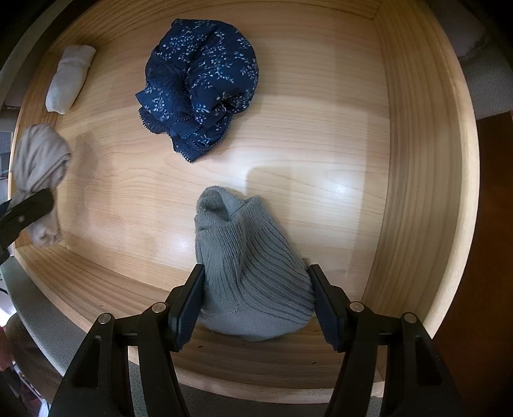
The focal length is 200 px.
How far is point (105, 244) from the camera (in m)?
0.12
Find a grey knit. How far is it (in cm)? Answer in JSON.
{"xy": [250, 273], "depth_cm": 9.5}
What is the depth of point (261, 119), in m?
0.10
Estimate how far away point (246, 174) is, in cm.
10.1
